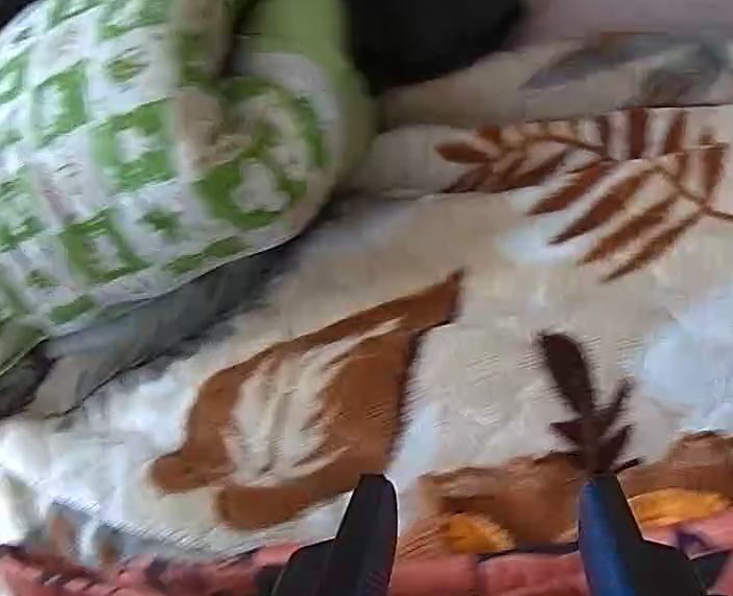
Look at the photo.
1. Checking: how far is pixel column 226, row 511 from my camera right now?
9.5 in.
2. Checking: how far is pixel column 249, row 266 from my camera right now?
14.2 in.
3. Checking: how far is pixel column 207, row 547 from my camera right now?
9.3 in.
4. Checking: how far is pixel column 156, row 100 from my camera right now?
10.6 in.
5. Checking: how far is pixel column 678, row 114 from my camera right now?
10.5 in.
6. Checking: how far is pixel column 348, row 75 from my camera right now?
12.3 in.
